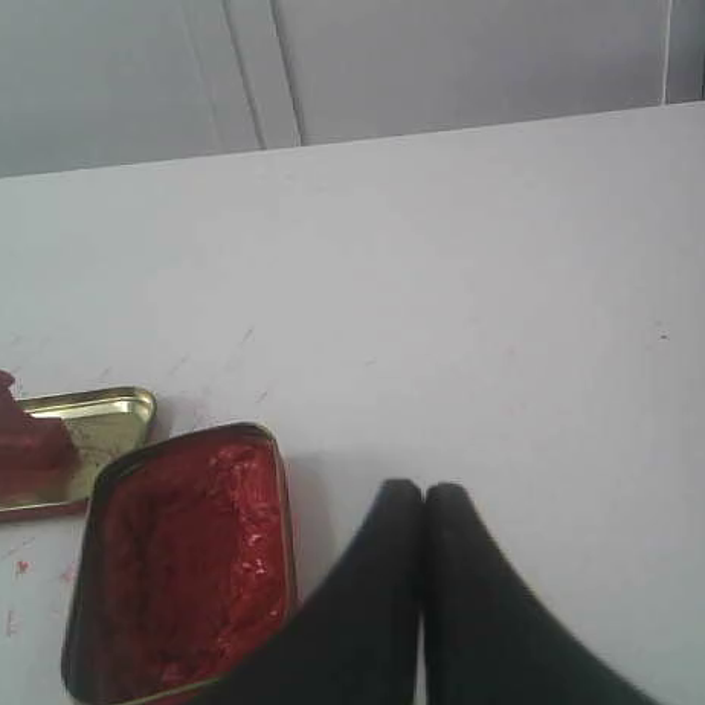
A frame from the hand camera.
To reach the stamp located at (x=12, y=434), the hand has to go left.
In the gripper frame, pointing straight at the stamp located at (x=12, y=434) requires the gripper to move down.
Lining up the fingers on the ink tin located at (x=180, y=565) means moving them 10.1 centimetres left and 13.4 centimetres down.
